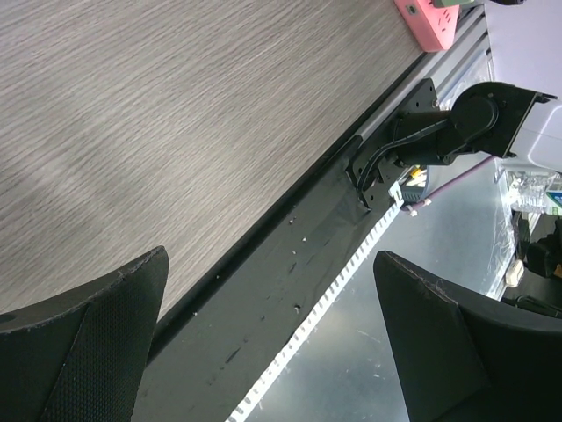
1. Tell me the distance from the camera to the spot at (384,200). (in inches) A rough figure will do. Just the number.
17
2. The spot at (313,337) or the spot at (457,330), which one's closer?
spot at (457,330)
3. Estimate the camera's range to the spot at (336,283). (in inches) A rough figure will do. Just the number.
16
4. The spot at (138,93) — depth (inches)? A rough figure will do. Just the number.
9
5. Can you tell me which is farther away, the spot at (103,185) or the spot at (93,405)?
spot at (103,185)
